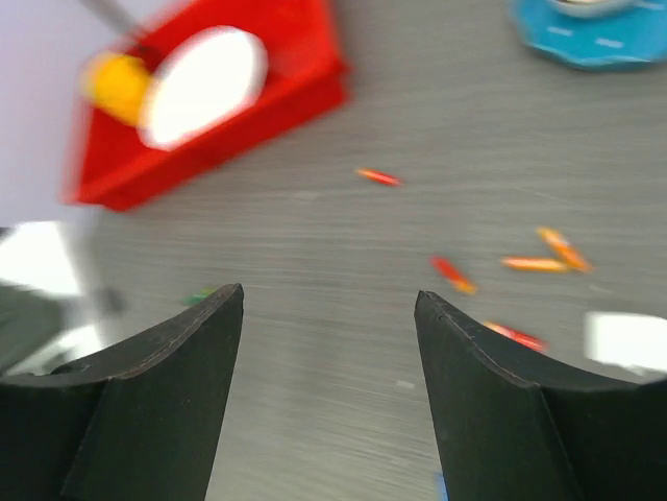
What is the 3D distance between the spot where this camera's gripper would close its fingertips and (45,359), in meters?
0.149

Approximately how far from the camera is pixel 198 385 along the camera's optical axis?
10.3cm

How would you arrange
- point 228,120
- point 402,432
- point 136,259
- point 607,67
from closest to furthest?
point 402,432 → point 607,67 → point 228,120 → point 136,259

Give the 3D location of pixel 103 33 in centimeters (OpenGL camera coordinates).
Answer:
(-42.2, 39.3, -73.5)

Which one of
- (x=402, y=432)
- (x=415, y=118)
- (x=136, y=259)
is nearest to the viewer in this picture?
(x=402, y=432)

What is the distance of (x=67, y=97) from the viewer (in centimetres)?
68.7

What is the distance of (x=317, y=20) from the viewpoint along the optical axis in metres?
0.448

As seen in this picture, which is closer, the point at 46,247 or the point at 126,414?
the point at 126,414

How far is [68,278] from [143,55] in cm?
59.7

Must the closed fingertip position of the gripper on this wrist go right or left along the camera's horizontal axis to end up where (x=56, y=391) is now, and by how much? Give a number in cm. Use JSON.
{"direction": "left", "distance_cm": 3.2}

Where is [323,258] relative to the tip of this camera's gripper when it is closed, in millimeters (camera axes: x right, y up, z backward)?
(-9, 9, -284)

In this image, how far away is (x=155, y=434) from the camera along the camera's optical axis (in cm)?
7.9

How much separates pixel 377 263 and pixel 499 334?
0.990 feet

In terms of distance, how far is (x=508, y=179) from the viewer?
372 millimetres

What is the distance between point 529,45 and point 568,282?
0.249 m

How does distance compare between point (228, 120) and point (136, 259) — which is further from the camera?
point (136, 259)

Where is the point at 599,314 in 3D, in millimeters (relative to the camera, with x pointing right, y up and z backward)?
(199, -49, -304)

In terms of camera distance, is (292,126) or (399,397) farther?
(292,126)

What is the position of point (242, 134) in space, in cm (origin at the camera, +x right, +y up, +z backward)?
(-11.7, 14.5, -51.1)

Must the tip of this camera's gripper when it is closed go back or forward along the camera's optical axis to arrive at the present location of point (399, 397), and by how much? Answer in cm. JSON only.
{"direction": "forward", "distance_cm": 20.1}

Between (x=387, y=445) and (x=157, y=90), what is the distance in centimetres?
58.5

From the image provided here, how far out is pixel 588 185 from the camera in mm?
340

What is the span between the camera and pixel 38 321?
18.4 cm

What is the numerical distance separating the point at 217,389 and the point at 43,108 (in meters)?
0.746

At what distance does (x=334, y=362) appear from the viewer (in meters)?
0.388

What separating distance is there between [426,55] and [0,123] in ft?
2.060

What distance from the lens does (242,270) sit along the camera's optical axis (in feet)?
1.566
